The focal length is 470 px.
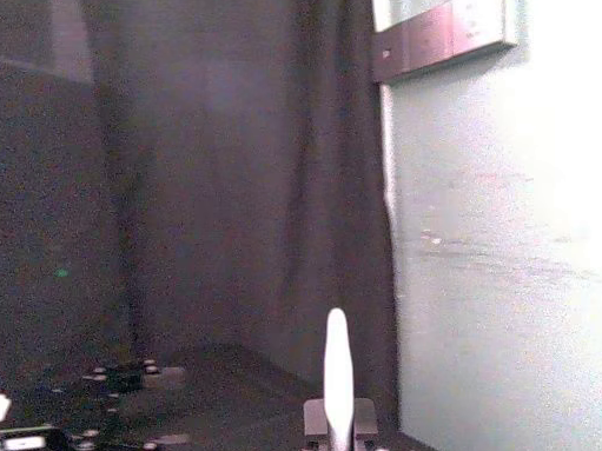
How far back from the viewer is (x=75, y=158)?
732mm

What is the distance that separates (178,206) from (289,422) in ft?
1.39

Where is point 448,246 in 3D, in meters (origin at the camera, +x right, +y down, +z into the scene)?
(0.254, 0.037, 0.795)

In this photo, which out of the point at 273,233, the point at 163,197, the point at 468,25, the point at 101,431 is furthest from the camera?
the point at 273,233

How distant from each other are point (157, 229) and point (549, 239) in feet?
2.03

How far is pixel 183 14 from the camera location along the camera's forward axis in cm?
78.3

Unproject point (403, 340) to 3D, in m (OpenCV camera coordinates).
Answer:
(0.199, 0.225, 0.892)

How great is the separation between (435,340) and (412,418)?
17.6 centimetres

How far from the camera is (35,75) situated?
70.1 cm

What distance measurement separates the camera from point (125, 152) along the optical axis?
767 mm

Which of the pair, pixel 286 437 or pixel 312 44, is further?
pixel 312 44

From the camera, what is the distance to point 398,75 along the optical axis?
2.693 ft

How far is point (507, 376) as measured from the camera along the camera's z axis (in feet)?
2.35

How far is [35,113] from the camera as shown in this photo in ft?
2.31

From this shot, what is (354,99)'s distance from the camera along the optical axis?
863mm

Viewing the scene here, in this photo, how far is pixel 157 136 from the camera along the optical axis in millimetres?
787

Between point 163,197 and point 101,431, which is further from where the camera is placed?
point 163,197

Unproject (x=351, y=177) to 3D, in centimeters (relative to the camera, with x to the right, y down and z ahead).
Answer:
(9.5, -9.0, 87.0)

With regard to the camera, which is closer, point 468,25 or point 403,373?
point 468,25

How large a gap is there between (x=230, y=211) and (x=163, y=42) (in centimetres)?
30.2

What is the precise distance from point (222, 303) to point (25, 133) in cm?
42.1

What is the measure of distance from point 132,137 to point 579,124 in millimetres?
665

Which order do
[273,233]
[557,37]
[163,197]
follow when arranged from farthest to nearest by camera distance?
[273,233]
[163,197]
[557,37]
